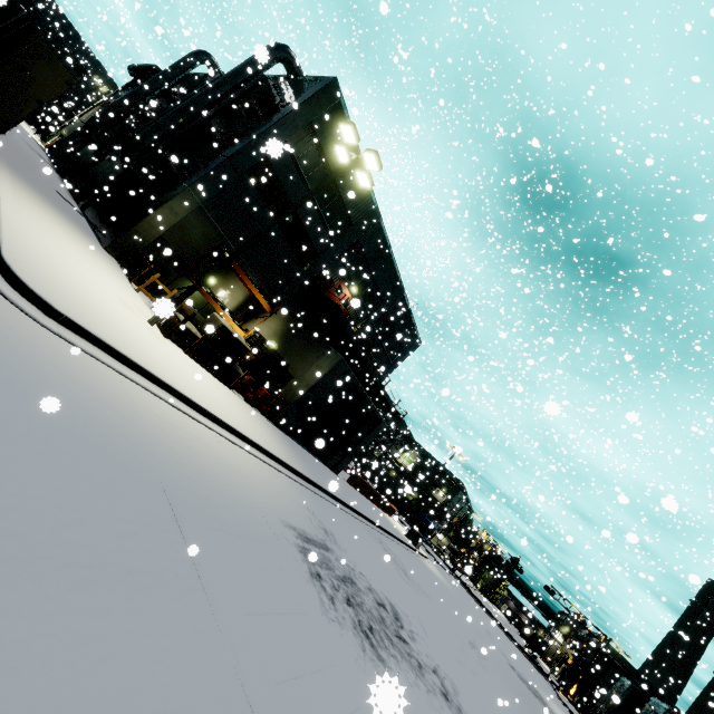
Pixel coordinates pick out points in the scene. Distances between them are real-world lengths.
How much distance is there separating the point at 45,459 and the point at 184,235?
17.7m

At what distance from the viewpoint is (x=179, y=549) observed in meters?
4.36

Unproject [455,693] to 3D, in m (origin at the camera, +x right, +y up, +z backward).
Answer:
(2.54, -8.65, -9.18)

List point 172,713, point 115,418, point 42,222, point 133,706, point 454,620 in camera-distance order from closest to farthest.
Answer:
point 133,706
point 172,713
point 115,418
point 42,222
point 454,620

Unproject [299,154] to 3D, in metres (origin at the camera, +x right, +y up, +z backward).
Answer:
(-3.29, 11.61, -20.47)

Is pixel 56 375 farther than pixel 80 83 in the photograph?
No

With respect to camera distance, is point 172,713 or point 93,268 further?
point 93,268

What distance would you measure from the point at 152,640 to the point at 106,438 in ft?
9.29

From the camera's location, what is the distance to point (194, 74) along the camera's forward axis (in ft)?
108

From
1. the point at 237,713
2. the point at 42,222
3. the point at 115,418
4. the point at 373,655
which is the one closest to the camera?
the point at 237,713

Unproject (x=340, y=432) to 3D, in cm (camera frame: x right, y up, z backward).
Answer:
(-105, -491, -2328)

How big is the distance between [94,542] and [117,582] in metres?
0.45

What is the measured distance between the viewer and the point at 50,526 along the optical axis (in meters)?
3.14

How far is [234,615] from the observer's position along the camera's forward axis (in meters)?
4.28

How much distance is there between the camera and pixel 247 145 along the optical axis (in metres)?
18.2

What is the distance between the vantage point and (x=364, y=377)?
35031mm

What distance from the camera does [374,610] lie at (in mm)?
8914

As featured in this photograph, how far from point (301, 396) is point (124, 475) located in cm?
1373

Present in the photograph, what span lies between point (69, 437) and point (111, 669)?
2699 mm

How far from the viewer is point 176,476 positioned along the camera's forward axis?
5.80 meters

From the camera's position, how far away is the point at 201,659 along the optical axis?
3.36 meters

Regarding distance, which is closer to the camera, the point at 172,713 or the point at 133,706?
the point at 133,706

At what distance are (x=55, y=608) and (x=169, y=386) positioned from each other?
6.33 meters
